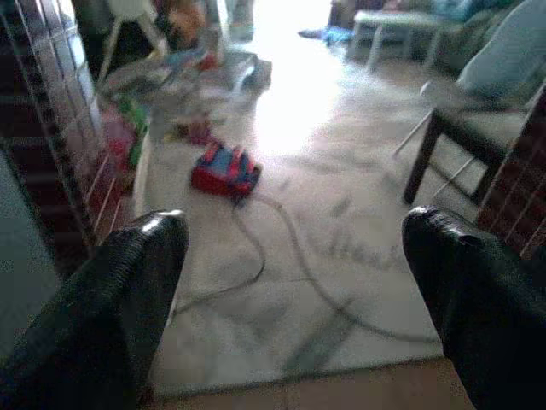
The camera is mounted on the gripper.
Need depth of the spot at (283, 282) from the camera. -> The camera is separated from the spot at (283, 282) by 103.3 cm.
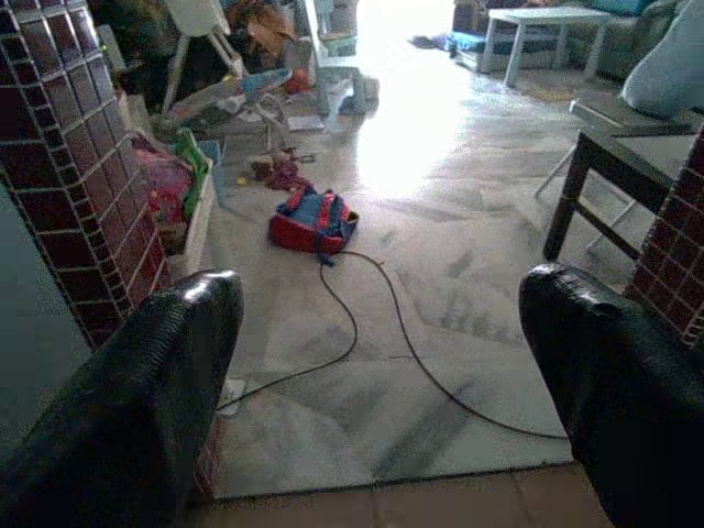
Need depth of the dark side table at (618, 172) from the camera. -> The camera is separated from the dark side table at (618, 172) by 101.5 cm.
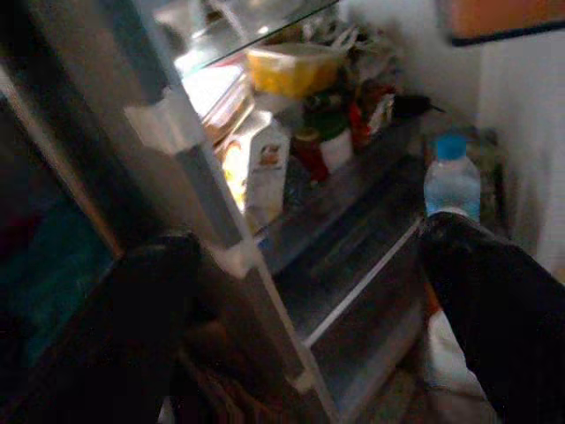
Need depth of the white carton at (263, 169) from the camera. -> The camera is separated from the white carton at (263, 169) by 47.3 cm.
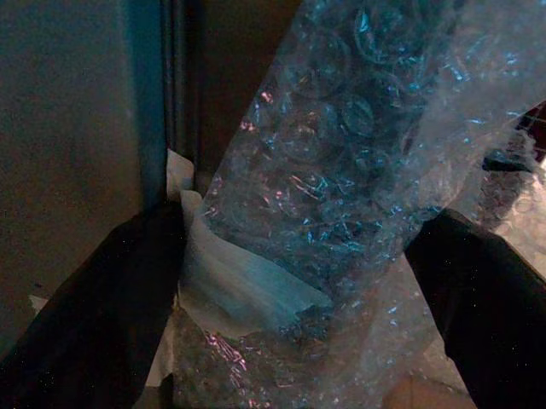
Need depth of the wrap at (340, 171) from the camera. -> The camera is separated from the wrap at (340, 171) by 7.6 cm.
